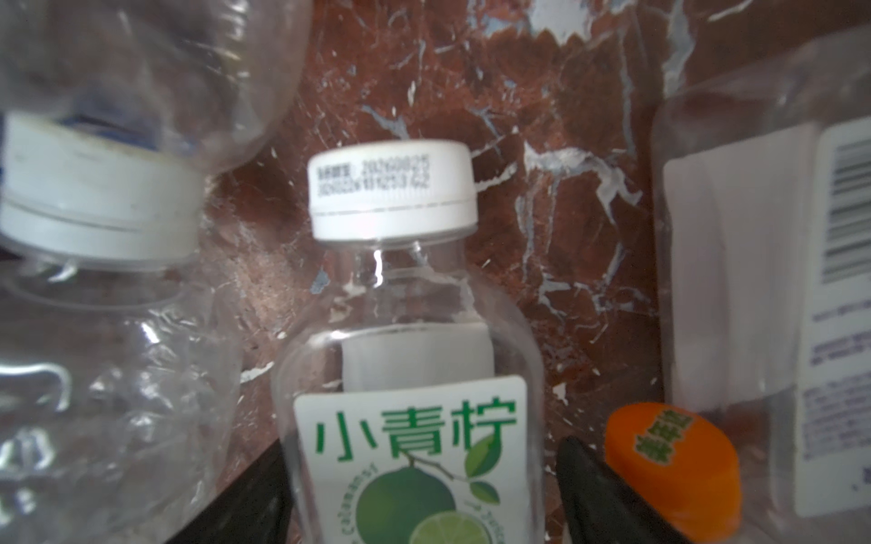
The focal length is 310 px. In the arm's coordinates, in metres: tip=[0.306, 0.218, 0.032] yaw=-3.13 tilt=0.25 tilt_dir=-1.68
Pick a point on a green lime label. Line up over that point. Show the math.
Green lime label: at (409, 424)
Going straight down, the gripper lands at: (418, 400)
Offset right in the picture ≈ -0.003 m
Offset up in the picture ≈ 0.026 m (measured in the arm's xy plane; from this camera angle, the point appears below the landing spot)
Picture right, in the arm's axes = (cos(yaw), sin(yaw)) = (cos(-3.13), sin(-3.13)) = (-1.000, -0.012)
Picture up, in the arm's axes = (-sin(yaw), cos(yaw)) = (0.012, -1.000)
Move = offset right × picture right + offset up × picture up = -0.003 × (-1.000, -0.012) + 0.026 × (0.012, -1.000) = (0.003, -0.026) m
New position = tip + move = (0.306, 0.218) + (0.003, -0.026) = (0.309, 0.192) m
Distance to move = √(0.003² + (-0.026)²) = 0.026 m
Lined up to begin with (within 0.02 m)? 0.026 ≥ 0.02, so no
